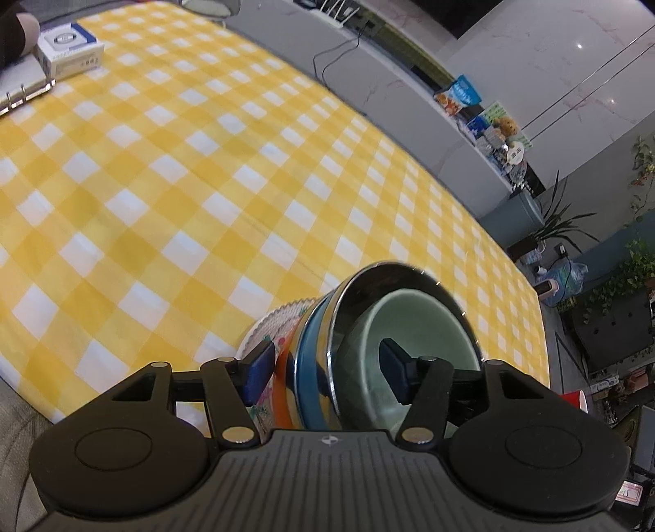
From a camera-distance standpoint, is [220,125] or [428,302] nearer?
[428,302]

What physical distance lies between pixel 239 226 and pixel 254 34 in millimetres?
1685

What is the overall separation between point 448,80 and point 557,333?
2.181m

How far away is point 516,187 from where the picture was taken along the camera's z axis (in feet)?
5.242

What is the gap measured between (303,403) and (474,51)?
1.944 m

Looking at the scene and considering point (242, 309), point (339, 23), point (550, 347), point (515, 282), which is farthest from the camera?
point (550, 347)

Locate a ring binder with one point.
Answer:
(21, 86)

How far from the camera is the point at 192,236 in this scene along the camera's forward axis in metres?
0.217

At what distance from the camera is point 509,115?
146.8 cm

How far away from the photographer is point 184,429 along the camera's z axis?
0.188 ft

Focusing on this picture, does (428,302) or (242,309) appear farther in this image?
(242,309)

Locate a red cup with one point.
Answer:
(577, 401)

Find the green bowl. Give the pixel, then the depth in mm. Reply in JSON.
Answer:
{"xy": [418, 327], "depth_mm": 169}

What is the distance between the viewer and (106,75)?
22.3 centimetres

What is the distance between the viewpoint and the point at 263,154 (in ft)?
0.999

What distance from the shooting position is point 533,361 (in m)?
0.487

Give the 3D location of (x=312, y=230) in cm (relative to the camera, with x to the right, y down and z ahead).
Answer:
(-1.4, -4.1, 29.4)

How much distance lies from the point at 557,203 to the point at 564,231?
0.239 m

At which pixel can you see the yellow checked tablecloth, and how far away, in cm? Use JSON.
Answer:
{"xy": [164, 184], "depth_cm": 22.0}

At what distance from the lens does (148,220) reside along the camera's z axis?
200mm

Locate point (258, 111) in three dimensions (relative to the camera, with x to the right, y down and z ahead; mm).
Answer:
(-86, -201, 335)
